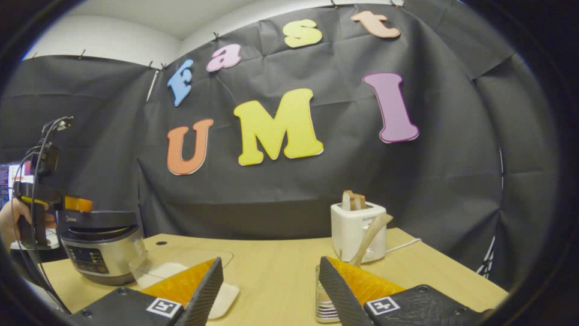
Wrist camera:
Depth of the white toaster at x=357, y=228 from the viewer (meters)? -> Estimated at 0.450 meters.
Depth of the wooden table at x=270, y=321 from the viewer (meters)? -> Estimated at 0.221 meters.
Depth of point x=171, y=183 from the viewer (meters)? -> Estimated at 0.908 meters.
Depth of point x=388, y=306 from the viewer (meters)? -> Estimated at 0.057 meters.
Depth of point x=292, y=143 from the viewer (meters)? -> Estimated at 0.751 meters.
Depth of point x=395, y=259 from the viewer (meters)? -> Estimated at 0.407 meters.
